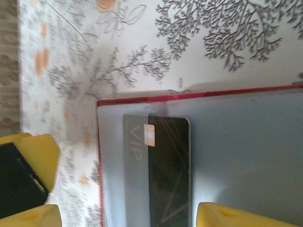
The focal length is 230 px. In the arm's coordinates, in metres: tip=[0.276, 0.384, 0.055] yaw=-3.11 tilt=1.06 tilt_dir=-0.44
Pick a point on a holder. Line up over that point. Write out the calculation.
Holder: pixel (232, 93)
Going straight down, the gripper lands at: (183, 199)
Gap right in the picture ~ 0.020 m
Gap up in the picture ~ 0.047 m
Picture right, in the arm's axes = (cos(yaw), sin(yaw)) = (cos(-3.11), sin(-3.11)) = (-1.000, -0.032)
Picture up, in the arm's axes = (-sin(yaw), cos(yaw)) = (0.032, -1.000)
Move = gap right * picture right + gap up * picture up = 0.020 * (-1.000, -0.032) + 0.047 * (0.032, -1.000) = (-0.018, -0.048) m
Goal = tip + move = (0.276, 0.384) + (-0.018, -0.048) = (0.258, 0.336) m
Length of the move = sqrt((-0.018)**2 + (-0.048)**2) = 0.051 m
Lined up to begin with (within 0.02 m)? 0.051 >= 0.02, so no
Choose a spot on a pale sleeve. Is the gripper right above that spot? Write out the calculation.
Pale sleeve: pixel (118, 179)
Going straight down, the gripper lands at: (183, 199)
Gap right in the picture ~ -0.061 m
Gap up in the picture ~ -0.004 m
Picture right, in the arm's axes = (cos(yaw), sin(yaw)) = (cos(-3.11), sin(-3.11)) = (-1.000, -0.032)
Picture up, in the arm's axes = (-sin(yaw), cos(yaw)) = (0.032, -1.000)
Move = gap right * picture right + gap up * picture up = -0.061 * (-1.000, -0.032) + (-0.004) * (0.032, -1.000) = (0.061, 0.006) m
Goal = tip + move = (0.276, 0.384) + (0.061, 0.006) = (0.337, 0.390) m
Length of the move = sqrt(0.061**2 + 0.006**2) = 0.061 m
Lined up (within 0.02 m)? 0.061 >= 0.02, so no
